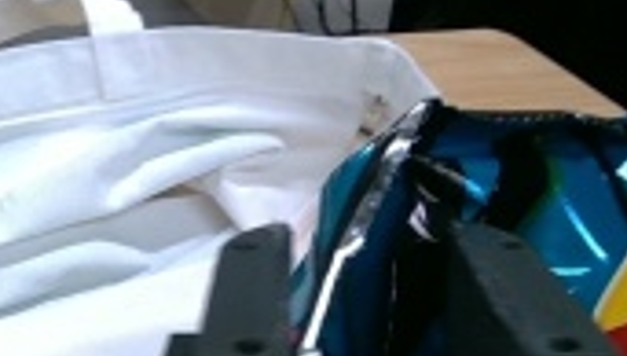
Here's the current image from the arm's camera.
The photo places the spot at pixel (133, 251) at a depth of 35 centimeters.
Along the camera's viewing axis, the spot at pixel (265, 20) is 184 centimeters out.
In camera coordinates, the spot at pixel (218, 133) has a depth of 36 centimeters.
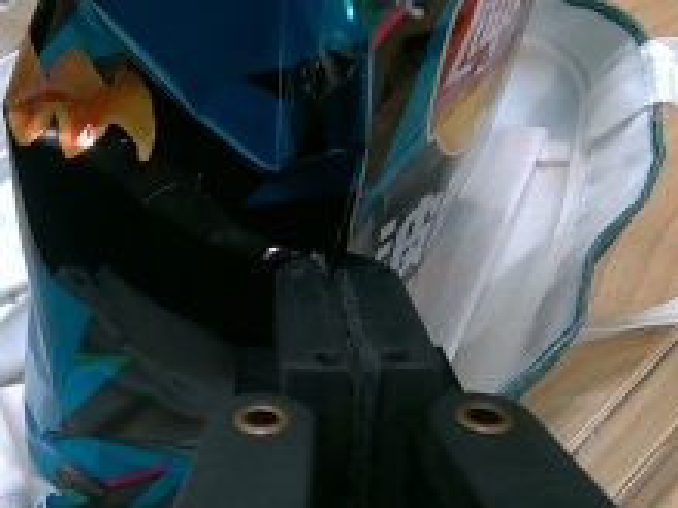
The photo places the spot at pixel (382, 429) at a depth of 8 centimeters.
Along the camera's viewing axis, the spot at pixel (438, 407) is 8 centimeters out.
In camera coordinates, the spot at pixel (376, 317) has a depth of 9 centimeters.
